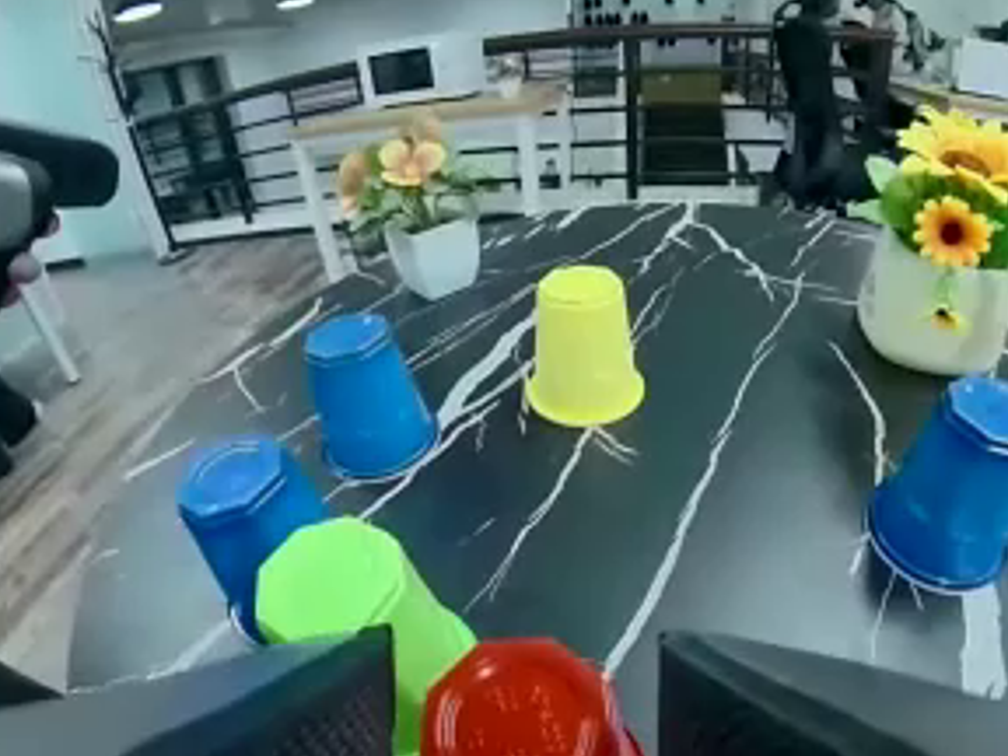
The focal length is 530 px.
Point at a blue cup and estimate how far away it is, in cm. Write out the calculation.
Position in the image: (376, 418)
Opposite edges: (325, 324), (395, 469)
Apparent span = √((395 − 325)² + (469 − 324)²) = 161 px
Real span ≈ 9.1 cm
Distance from the camera = focal length × real span / apparent span = 530 × 9.1 / 161 = 30.0 cm
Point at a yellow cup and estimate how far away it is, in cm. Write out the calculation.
Position in the image: (586, 379)
Opposite edges: (537, 346), (631, 346)
Apparent span = 631 − 537 = 94 px
Real span ≈ 5.6 cm
Distance from the camera = focal length × real span / apparent span = 530 × 5.6 / 94 = 31.6 cm
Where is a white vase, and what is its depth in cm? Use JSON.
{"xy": [435, 260], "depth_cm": 46.1}
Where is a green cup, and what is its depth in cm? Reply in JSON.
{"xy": [337, 579], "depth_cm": 15.0}
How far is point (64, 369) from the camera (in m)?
1.941
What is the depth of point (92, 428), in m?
1.674
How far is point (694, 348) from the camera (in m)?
0.374
